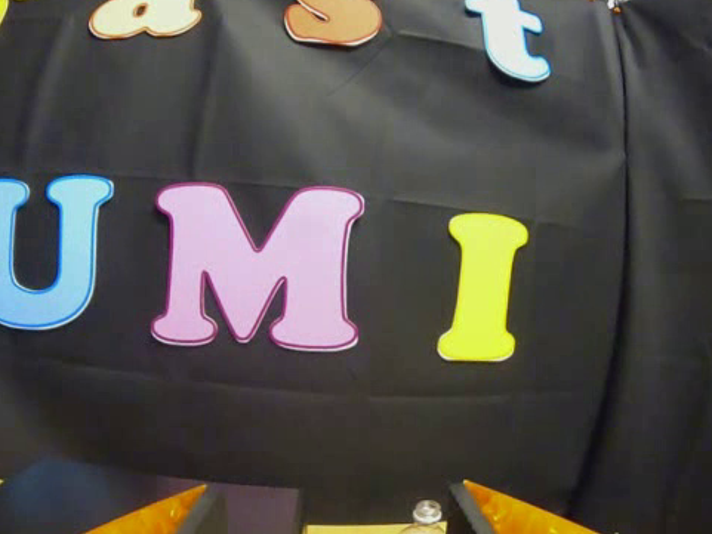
depth of point x=524, y=232 - 0.90 m.
point x=640, y=386 depth from viewpoint - 0.87 m.
point x=259, y=445 to point x=623, y=96 straight line - 1.18 m.
farther one between point x=623, y=96 and point x=259, y=445 - Point x=623, y=96.
distance point x=502, y=37 to point x=640, y=386 - 0.90 m.
